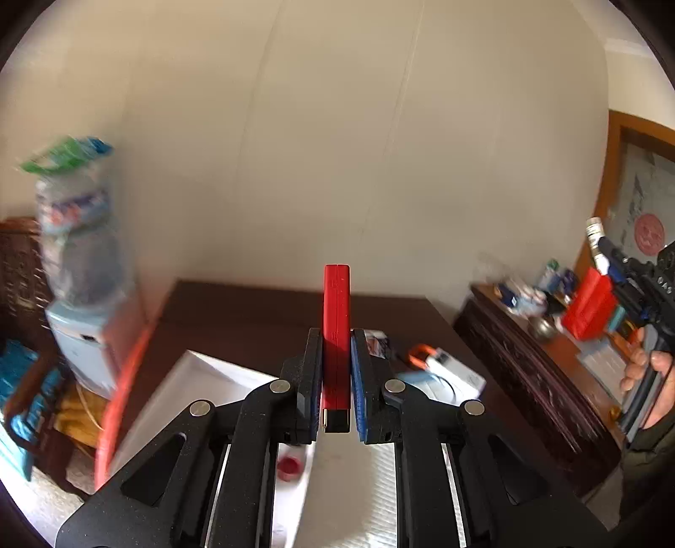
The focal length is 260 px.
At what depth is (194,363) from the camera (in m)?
0.41

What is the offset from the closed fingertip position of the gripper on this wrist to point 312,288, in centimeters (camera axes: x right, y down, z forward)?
(-6.8, 0.3, 70.0)

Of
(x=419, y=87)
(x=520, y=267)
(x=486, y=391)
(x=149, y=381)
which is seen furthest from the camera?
(x=520, y=267)

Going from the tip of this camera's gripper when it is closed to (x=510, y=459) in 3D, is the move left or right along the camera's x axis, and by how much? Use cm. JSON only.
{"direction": "right", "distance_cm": 5.2}

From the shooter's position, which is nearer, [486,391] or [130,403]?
[130,403]

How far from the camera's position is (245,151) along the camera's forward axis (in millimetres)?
595

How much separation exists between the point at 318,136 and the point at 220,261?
450mm

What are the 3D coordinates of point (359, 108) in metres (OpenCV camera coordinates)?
(0.068, -0.455, 0.597)

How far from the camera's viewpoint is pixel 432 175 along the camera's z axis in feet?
2.40

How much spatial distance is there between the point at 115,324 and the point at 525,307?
1.35 m

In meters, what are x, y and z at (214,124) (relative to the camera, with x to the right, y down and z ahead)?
(-0.308, -0.391, 0.540)

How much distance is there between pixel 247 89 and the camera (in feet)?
1.69

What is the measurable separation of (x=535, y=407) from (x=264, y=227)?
1027 millimetres

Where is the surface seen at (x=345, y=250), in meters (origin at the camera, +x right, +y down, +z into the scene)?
(0.034, -0.079, 0.793)

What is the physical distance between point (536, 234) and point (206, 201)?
134.2cm

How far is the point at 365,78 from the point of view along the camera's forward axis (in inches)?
21.86

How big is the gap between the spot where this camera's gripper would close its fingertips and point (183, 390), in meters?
0.40

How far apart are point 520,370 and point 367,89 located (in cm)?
100.0

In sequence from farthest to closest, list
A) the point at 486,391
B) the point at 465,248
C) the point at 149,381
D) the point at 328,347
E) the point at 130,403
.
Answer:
the point at 465,248 → the point at 486,391 → the point at 149,381 → the point at 130,403 → the point at 328,347

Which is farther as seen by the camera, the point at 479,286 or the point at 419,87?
the point at 479,286

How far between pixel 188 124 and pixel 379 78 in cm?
53.1

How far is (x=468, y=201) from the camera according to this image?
0.80m

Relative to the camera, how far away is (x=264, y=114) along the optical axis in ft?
1.83

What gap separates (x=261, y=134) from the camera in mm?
583

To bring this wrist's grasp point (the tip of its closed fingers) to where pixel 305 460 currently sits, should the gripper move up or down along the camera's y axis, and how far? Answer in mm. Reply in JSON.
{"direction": "down", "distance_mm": 244}

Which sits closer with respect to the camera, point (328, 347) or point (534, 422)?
point (328, 347)

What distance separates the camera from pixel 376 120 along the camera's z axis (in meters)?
0.62
